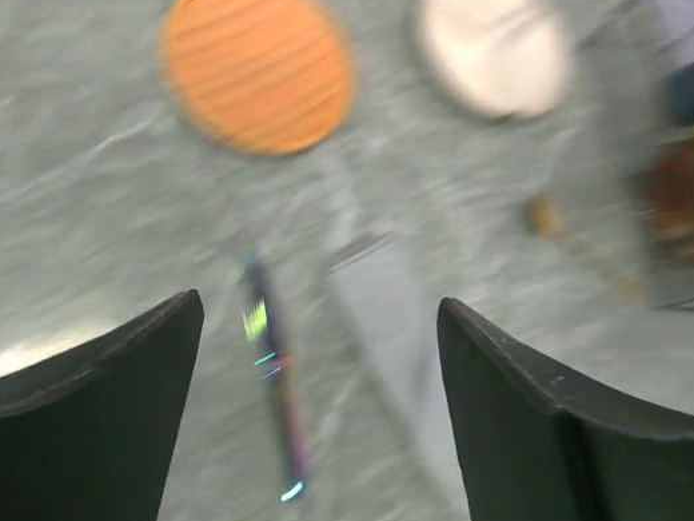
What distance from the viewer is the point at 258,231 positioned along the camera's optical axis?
0.466 m

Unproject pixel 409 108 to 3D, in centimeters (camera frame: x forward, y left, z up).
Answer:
(56.5, -6.7, 16.5)

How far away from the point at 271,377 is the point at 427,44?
38.0 cm

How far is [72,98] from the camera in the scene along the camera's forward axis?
419 millimetres

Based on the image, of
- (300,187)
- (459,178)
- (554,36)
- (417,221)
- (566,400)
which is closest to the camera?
(566,400)

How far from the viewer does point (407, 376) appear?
488 mm

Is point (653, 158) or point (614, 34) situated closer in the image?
point (653, 158)

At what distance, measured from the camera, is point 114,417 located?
0.095 metres

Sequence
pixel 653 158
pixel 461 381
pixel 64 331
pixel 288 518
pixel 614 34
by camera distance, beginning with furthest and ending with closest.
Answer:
1. pixel 614 34
2. pixel 653 158
3. pixel 288 518
4. pixel 64 331
5. pixel 461 381

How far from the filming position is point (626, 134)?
2.354ft

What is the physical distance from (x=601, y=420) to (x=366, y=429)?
427mm

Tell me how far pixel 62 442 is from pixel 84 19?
0.465 meters

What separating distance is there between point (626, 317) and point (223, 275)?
49.5 cm

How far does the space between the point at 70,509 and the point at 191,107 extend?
0.406 metres

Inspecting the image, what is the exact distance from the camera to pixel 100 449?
90mm

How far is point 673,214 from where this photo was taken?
65.5cm

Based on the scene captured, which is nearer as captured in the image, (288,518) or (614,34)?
(288,518)

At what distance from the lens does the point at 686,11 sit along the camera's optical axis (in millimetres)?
808

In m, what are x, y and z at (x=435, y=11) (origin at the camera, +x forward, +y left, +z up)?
(0.570, -0.098, 0.276)

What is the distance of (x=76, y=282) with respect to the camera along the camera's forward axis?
0.396m

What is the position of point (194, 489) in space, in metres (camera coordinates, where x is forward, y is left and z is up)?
(0.404, 0.118, -0.176)

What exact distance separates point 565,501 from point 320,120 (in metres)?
0.458

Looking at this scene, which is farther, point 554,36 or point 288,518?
point 554,36
